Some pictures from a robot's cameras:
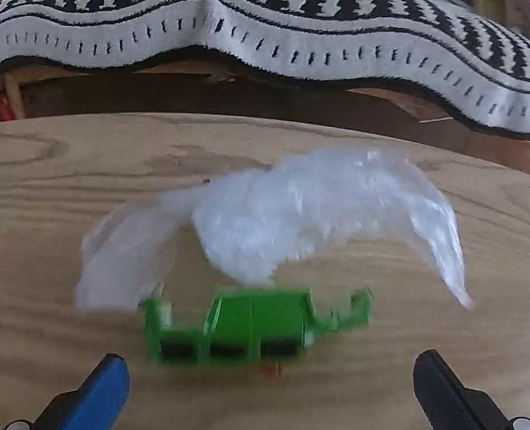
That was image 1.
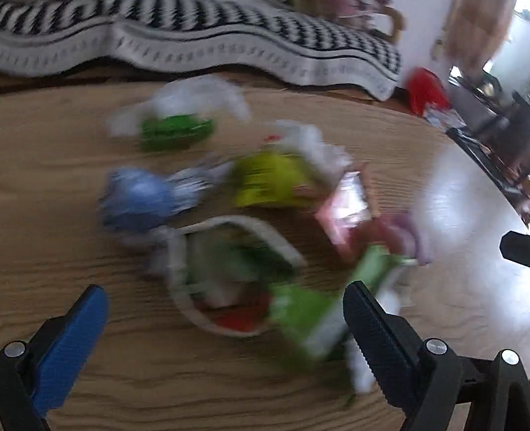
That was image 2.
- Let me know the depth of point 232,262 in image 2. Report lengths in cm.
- I'd estimate 18 cm.
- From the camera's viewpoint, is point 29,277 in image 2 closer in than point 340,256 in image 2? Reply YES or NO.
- YES
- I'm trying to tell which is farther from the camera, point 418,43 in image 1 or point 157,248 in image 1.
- That's point 418,43 in image 1.
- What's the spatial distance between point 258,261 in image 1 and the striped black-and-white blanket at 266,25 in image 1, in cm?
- About 60 cm, straight-line.
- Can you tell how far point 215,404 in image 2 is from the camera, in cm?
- 15 cm from the camera.
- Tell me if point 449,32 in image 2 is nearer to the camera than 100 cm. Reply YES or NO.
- NO
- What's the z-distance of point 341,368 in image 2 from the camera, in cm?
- 19 cm, roughly.
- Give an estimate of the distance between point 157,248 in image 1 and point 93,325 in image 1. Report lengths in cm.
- Just about 5 cm.
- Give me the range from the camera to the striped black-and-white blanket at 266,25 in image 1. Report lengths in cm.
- Depth: 59 cm.
